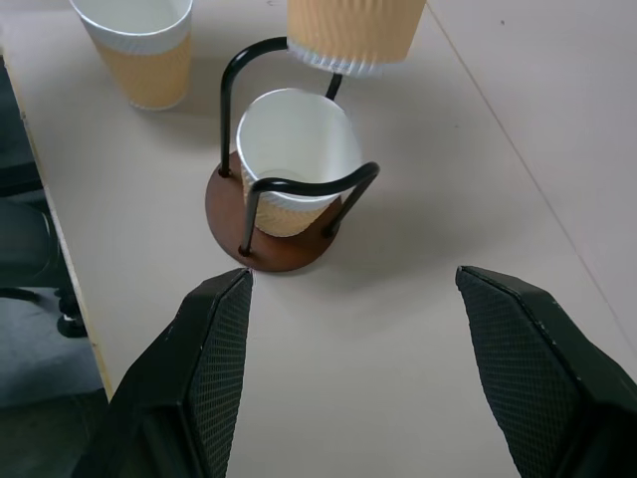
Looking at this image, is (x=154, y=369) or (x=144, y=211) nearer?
(x=154, y=369)

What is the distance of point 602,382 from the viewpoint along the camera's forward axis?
0.197 ft

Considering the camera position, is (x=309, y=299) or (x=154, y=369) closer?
(x=154, y=369)

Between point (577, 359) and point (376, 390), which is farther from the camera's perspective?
point (376, 390)

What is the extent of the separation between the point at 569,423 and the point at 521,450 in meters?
0.02

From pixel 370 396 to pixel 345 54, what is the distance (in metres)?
0.23

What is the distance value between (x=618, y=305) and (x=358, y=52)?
36.4 cm

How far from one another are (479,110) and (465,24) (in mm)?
113

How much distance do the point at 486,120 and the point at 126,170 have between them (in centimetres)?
34.1

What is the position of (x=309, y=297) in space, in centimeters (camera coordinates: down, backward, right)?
(4.3, -29.7, -0.3)

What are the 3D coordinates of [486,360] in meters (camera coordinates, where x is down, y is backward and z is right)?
(0.028, -0.089, 0.040)

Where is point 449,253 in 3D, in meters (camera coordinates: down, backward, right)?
(0.012, -0.338, 0.117)

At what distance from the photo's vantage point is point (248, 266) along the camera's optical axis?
290 mm

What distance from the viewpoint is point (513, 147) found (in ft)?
1.30

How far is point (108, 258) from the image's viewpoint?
0.896ft

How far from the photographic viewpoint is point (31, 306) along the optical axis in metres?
1.00

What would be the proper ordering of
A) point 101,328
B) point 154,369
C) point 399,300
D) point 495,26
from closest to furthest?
point 154,369 → point 101,328 → point 399,300 → point 495,26

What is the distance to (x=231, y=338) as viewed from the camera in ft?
0.27

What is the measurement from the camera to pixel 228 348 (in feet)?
0.26

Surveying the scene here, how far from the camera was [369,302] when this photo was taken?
1.007 feet

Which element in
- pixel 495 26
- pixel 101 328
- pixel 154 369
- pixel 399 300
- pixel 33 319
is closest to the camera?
pixel 154 369

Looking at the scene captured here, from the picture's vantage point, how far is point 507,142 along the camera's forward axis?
396 mm

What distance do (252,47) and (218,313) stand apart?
16.9 centimetres
